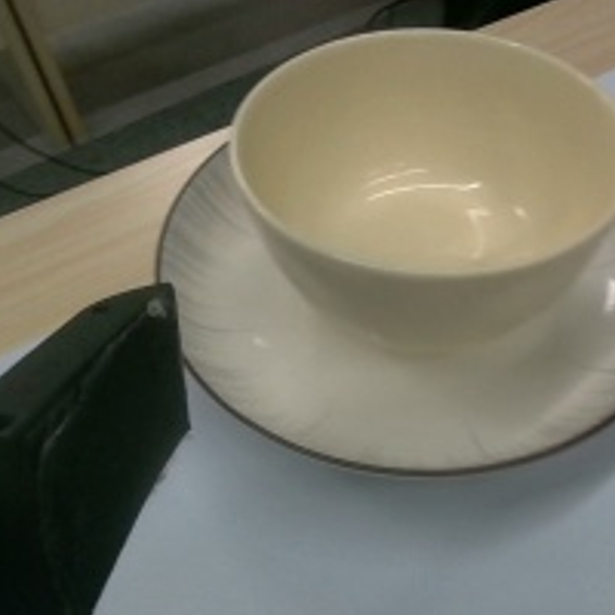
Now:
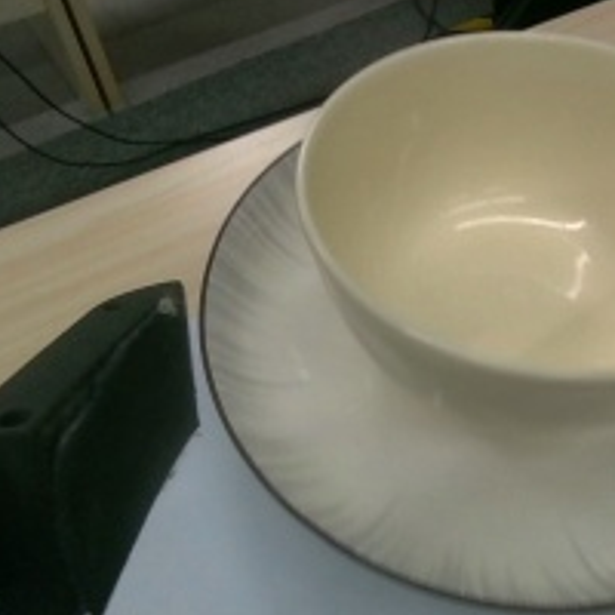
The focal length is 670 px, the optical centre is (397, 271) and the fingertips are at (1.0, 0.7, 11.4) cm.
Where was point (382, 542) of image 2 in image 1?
[318, 438]
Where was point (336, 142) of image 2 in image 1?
[264, 122]
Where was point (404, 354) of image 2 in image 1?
[337, 285]
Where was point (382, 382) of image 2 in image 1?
[320, 325]
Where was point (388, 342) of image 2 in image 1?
[323, 277]
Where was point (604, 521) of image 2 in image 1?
[498, 418]
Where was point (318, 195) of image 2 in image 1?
[249, 162]
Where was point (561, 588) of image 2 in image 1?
[454, 461]
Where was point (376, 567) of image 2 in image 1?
[311, 453]
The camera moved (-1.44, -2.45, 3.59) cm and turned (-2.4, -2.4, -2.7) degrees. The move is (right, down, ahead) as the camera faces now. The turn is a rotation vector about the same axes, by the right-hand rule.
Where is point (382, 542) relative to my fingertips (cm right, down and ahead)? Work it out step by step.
In image 1: (318, 438)
Lens distortion: small
Without the rotation = (318, 438) rotated by (2.4, 2.4, 2.7) degrees = (340, 405)
Shift in y = 405 - 542 = -137 px
Pixels from centre = 405 - 271 = 134 px
Depth = (focal length * move down - pixels from centre * move ahead) / shift = (670 * (-2.45) - 134 * 3.59) / (-137) = (-1641.5 - 481.06) / (-137) = -2122.56 / (-137) = 15.5 cm
Right of the camera = (x - centre x) * depth / focal length = (382 - 397) * 15.5 / 670 = -0.3 cm
Down from the camera = (y - centre y) * depth / focal length = (542 - 271) * 15.5 / 670 = 6.3 cm
Offset = (right, down, depth) - fingertips = (-0.3, 6.3, 15.5) - (1.0, 0.7, 11.4) = (-1.3, 5.6, 4.1) cm
Between the fingers? no
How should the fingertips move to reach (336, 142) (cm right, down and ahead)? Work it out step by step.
In image 1: (264, 122)
Lens distortion: small
Without the rotation = (264, 122) rotated by (2.4, 2.4, 2.7) degrees = (300, 88)
Shift in y = 88 - 142 = -54 px
Pixels from centre = 88 - 271 = -183 px
Depth = (focal length * move down - pixels from centre * move ahead) / shift = (670 * (-2.45) - (-183) * 3.59) / (-54) = (-1641.5 - (-656.97)) / (-54) = -984.53 / (-54) = 18.2 cm
Right of the camera = (x - centre x) * depth / focal length = (336 - 397) * 18.2 / 670 = -1.7 cm
Down from the camera = (y - centre y) * depth / focal length = (142 - 271) * 18.2 / 670 = -3.5 cm
Offset = (right, down, depth) - fingertips = (-1.7, -3.5, 18.2) - (1.0, 0.7, 11.4) = (-2.7, -4.2, 6.8) cm
Between the fingers? no
